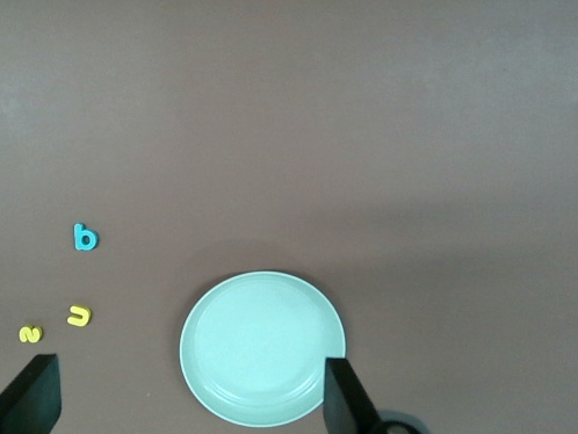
the green plate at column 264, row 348 ahead of fingertips along the tool axis:
14.8 inches
the green plate L/R of the gripper:
Right
